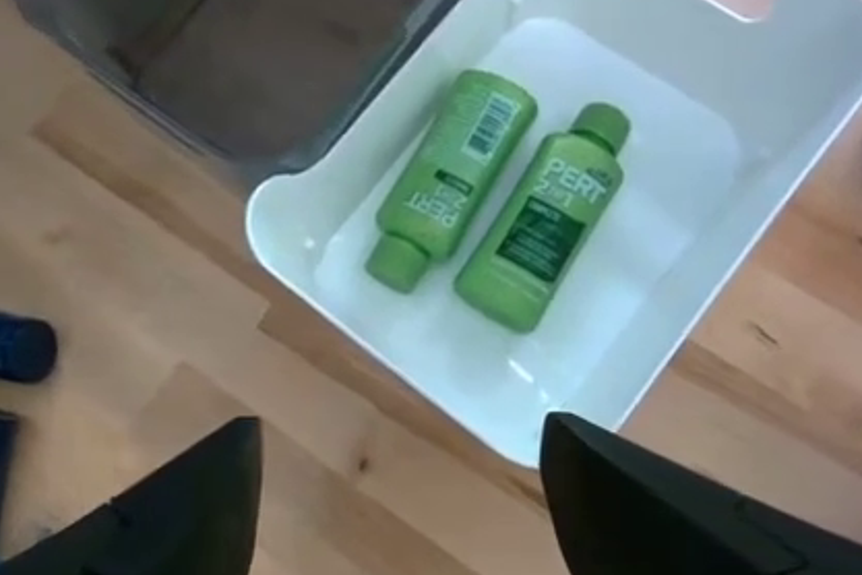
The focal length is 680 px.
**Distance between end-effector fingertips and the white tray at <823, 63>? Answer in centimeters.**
around 23 cm

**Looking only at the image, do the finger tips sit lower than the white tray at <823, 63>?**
yes

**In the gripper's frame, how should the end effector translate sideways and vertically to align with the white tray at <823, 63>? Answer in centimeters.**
16 cm to the right, 6 cm up

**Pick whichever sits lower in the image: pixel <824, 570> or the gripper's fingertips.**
pixel <824, 570>

